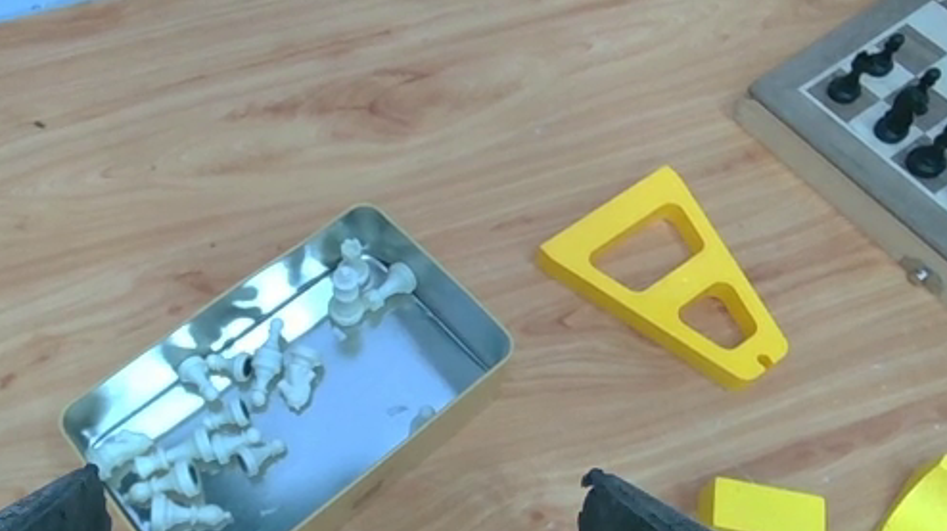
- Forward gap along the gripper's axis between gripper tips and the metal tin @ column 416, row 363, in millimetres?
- About 207 mm along the axis.
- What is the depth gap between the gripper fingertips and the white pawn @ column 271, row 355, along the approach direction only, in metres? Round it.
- Looks like 0.21 m.
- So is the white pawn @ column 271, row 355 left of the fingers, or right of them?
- Left, no doubt.
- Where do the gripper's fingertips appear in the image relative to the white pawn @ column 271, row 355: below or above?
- The gripper's fingertips appear below the white pawn @ column 271, row 355 in the image.
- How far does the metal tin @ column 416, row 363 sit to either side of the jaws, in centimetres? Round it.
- It comes to 4 cm to the right.
